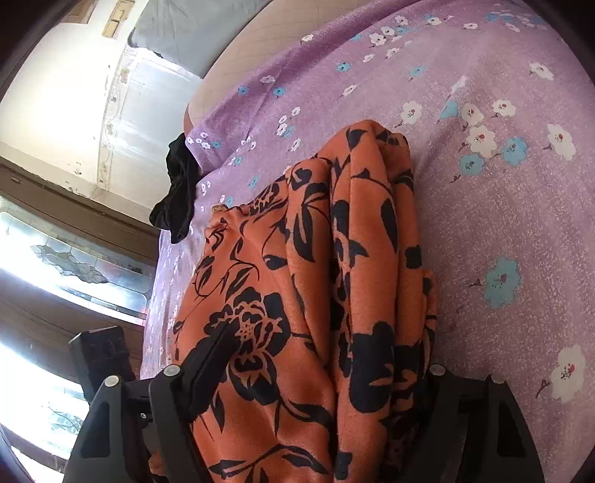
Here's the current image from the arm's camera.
* **farther from camera (the black garment at (x=179, y=193) vs the surface at (x=377, y=211)):** The black garment at (x=179, y=193)
* **the surface at (x=257, y=385) depth:** 9 centimetres
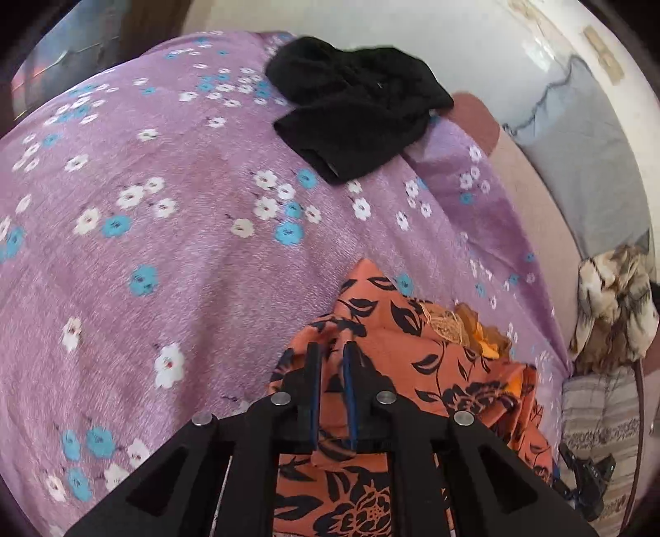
* **farther from camera (the black garment at (x=355, y=112) vs the purple floral bedspread at (x=173, y=174)):** The black garment
* **the orange floral garment at (x=433, y=364) depth:** 18 centimetres
